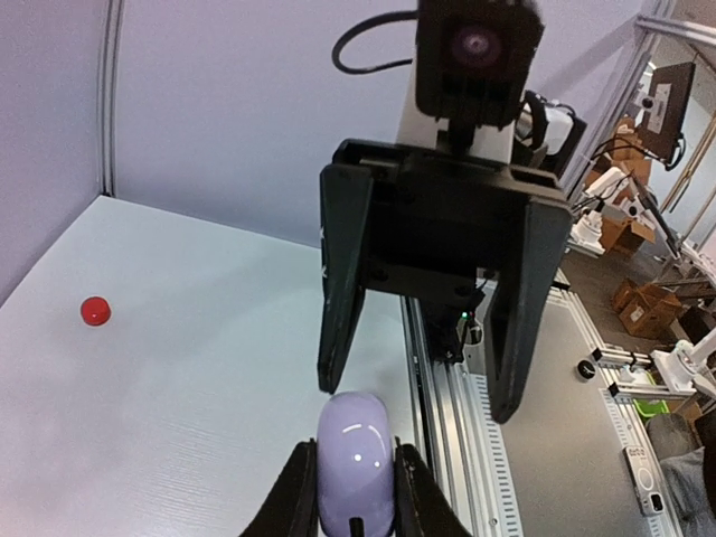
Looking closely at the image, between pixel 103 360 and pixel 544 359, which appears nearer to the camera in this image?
pixel 103 360

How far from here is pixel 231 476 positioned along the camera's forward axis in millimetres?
405

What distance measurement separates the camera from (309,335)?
625 millimetres

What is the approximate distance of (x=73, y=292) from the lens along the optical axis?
0.52m

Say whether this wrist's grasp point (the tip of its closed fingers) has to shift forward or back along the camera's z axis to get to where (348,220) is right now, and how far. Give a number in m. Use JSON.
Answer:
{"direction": "forward", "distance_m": 0.043}

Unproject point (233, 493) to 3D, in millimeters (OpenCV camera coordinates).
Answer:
(-147, 277, 388)

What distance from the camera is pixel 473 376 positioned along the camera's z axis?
2.155 ft

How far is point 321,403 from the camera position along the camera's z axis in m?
0.53

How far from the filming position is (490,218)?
146 mm

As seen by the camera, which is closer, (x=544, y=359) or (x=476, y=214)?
(x=476, y=214)

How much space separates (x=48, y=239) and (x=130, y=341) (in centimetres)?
30.6

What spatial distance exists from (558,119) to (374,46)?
38.1 cm

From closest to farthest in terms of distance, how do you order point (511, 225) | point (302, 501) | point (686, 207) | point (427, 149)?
point (302, 501) → point (511, 225) → point (427, 149) → point (686, 207)

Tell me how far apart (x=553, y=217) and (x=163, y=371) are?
1.718ft

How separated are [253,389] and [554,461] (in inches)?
20.67

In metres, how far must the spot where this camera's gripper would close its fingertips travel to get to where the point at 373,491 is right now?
0.02

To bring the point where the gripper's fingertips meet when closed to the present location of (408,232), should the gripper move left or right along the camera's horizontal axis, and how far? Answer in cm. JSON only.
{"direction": "right", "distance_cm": 2.3}

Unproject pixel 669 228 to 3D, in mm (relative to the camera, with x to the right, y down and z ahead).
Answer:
(672, -76, 623)

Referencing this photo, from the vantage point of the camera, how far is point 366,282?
0.18m

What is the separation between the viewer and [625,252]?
382.1 cm

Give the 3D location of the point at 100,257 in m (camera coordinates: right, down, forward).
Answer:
(-0.467, -0.012, 0.592)

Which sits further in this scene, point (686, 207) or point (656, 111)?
point (686, 207)

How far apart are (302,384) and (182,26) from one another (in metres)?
0.67

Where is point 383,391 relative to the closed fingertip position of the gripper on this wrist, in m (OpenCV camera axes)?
(0.044, 0.147, 0.487)

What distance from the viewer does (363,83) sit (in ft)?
2.15

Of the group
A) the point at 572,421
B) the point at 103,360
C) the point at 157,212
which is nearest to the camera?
the point at 103,360

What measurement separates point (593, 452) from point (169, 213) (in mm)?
999
